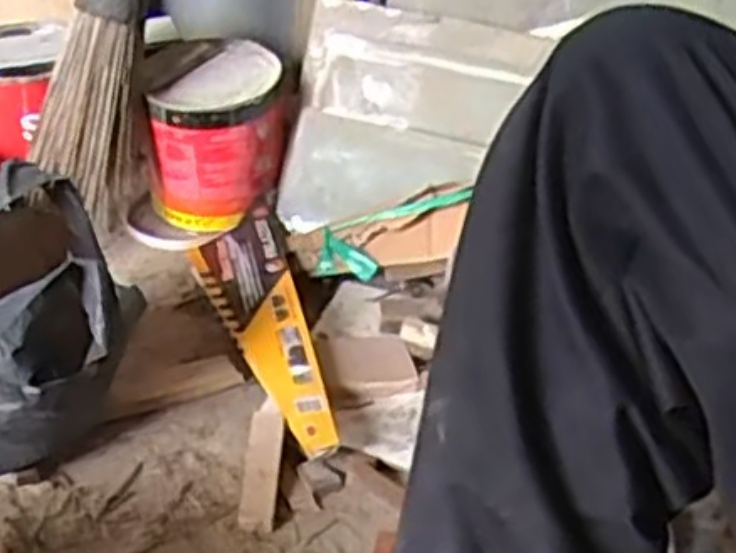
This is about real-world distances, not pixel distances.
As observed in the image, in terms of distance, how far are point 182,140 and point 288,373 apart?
295mm

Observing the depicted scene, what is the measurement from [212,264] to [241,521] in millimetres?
307

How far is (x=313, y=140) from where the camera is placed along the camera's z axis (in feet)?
3.562

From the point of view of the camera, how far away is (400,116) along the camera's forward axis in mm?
1080

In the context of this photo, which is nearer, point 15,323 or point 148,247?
point 15,323

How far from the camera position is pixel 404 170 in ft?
3.468

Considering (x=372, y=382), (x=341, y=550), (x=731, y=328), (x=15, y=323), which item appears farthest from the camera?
(x=372, y=382)

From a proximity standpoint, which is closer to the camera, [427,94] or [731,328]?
[731,328]

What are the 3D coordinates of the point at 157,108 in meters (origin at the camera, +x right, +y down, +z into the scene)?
(-0.213, -0.171, 1.030)

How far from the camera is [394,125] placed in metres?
1.080

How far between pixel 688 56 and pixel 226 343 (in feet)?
1.876

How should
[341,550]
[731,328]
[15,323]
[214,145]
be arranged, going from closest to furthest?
[731,328], [15,323], [341,550], [214,145]

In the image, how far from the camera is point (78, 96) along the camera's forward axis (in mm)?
993

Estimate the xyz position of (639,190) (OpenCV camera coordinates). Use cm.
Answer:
(12.1, -3.9, 48.4)

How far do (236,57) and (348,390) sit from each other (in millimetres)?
422

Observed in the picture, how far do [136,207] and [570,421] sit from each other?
0.732 m

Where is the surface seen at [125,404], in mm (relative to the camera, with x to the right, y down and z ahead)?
(-210, 111, 879)

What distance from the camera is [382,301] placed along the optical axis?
1010 mm

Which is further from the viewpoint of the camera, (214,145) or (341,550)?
(214,145)

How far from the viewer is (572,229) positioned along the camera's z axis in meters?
0.495

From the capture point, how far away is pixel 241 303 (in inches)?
38.67

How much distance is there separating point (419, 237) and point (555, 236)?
523 mm

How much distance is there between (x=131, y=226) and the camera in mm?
1122
